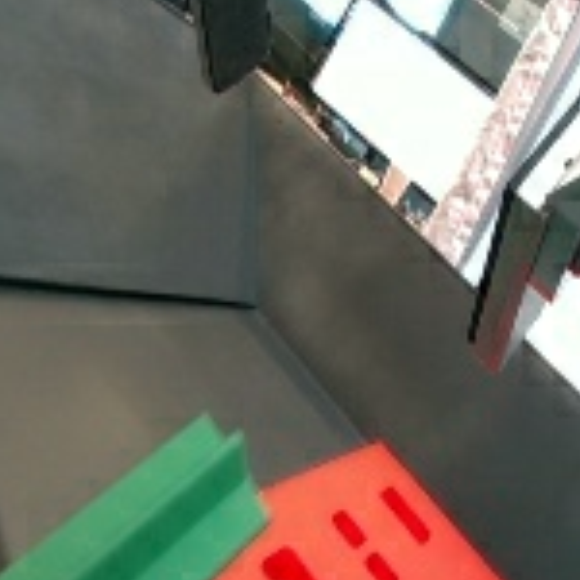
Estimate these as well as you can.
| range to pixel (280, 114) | 66 cm. |
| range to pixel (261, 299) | 63 cm. |
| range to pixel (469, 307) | 55 cm. |
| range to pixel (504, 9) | 384 cm. |
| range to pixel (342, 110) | 246 cm. |
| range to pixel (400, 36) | 240 cm. |
